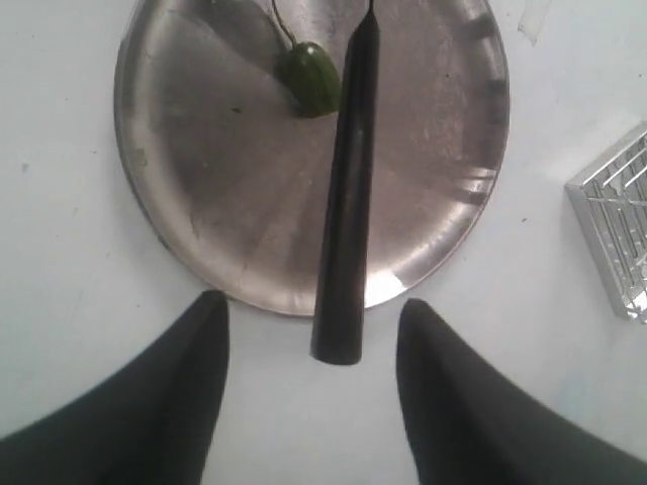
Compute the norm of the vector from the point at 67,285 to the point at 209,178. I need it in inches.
4.0 inches.
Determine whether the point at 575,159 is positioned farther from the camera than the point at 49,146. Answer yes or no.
Yes.
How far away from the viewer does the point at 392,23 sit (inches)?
13.1 inches.
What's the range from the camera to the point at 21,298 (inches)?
11.2 inches.
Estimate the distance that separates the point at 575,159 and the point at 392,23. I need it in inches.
7.6 inches.
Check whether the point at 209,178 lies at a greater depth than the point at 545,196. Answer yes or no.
No.
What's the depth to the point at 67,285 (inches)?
11.4 inches.
